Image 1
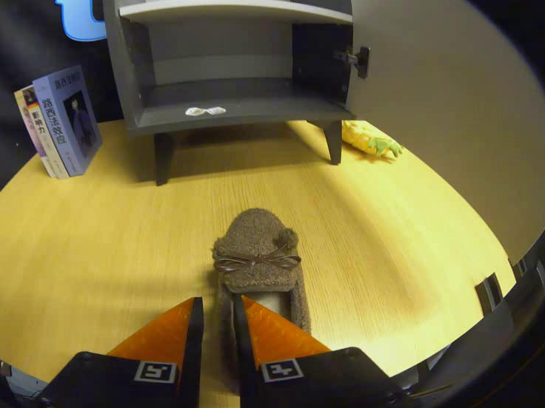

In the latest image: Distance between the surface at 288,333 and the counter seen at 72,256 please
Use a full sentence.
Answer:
Taking depth into account, the surface at 288,333 and the counter seen at 72,256 are 29.0 cm apart.
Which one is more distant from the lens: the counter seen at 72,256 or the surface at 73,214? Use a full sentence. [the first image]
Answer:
Of the counter seen at 72,256 and the surface at 73,214, the camera is farther from the surface at 73,214.
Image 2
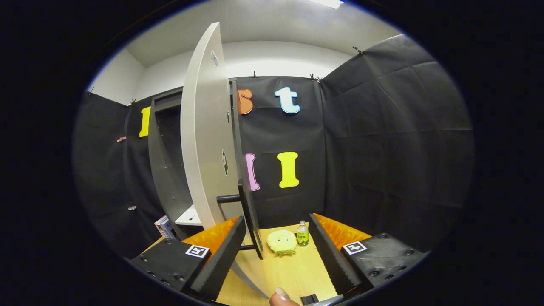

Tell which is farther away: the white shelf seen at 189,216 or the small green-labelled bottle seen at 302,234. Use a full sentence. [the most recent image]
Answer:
Comparing how far the white shelf seen at 189,216 and the small green-labelled bottle seen at 302,234 are from the camera, the farther is the small green-labelled bottle.
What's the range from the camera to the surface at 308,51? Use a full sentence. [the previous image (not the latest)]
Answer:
The camera is separated from the surface at 308,51 by 41.3 cm.
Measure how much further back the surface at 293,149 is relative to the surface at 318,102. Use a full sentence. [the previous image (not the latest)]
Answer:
The front-to-back separation from the surface at 318,102 back to the surface at 293,149 is 9.4 cm.
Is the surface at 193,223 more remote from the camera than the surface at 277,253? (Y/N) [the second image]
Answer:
N
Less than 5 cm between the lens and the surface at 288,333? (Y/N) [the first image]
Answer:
N
